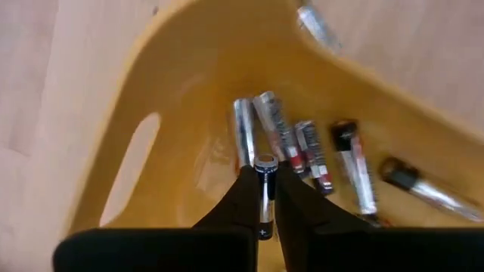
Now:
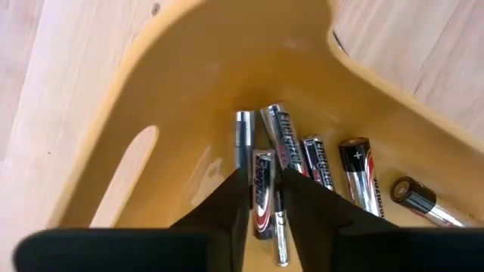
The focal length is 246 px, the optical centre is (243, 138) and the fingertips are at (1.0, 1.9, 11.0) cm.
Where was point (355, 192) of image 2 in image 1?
[346, 170]
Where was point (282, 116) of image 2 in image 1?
[273, 104]
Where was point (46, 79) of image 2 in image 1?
[63, 81]
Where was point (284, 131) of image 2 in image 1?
[274, 118]
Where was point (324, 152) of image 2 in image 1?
[316, 133]
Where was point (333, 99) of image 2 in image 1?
[320, 86]
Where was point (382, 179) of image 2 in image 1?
[371, 158]
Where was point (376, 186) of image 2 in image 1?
[366, 164]
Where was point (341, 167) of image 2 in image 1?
[333, 147]
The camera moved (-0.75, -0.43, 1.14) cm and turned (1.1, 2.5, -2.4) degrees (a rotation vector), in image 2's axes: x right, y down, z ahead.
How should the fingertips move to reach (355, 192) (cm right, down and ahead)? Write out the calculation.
In image 1: (346, 170)
Lens distortion: small
Corrected for the turn = (346, 170) rotated by (-1.1, -2.5, 2.4) degrees = (332, 178)
Disparity in x = 332 - 355 = -23 px
Pixels from centre = 332 - 243 = 89 px
Depth = (focal length * move right - pixels from centre * move ahead) / disparity = (246 * (-0.75) - 89 * 1.14) / (-23) = (-184.5 - 101.46) / (-23) = -285.96 / (-23) = 12.4 cm
Right of the camera = (x - centre x) * depth / focal length = (355 - 243) * 12.4 / 246 = 5.6 cm
Down from the camera = (y - centre y) * depth / focal length = (192 - 138) * 12.4 / 246 = 2.7 cm
Offset = (right, down, depth) - fingertips = (5.6, 2.7, 12.4) - (1.0, 1.9, 11.0) = (4.6, 0.8, 1.4) cm
Between the fingers? maybe
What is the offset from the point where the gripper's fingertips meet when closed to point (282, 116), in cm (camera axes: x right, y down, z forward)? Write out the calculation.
In image 1: (273, 104)
Lens distortion: small
Corrected for the turn = (273, 104) rotated by (-1.1, -2.5, 2.4) degrees = (263, 110)
Disparity in x = 263 - 282 = -19 px
Pixels from centre = 263 - 243 = 20 px
Depth = (focal length * move right - pixels from centre * move ahead) / disparity = (246 * (-0.75) - 20 * 1.14) / (-19) = (-184.5 - 22.8) / (-19) = -207.3 / (-19) = 10.9 cm
Right of the camera = (x - centre x) * depth / focal length = (282 - 243) * 10.9 / 246 = 1.7 cm
Down from the camera = (y - centre y) * depth / focal length = (116 - 138) * 10.9 / 246 = -1.0 cm
Offset = (right, down, depth) - fingertips = (1.7, -1.0, 10.9) - (1.0, 1.9, 11.0) = (0.7, -2.9, -0.1) cm
Between the fingers? no
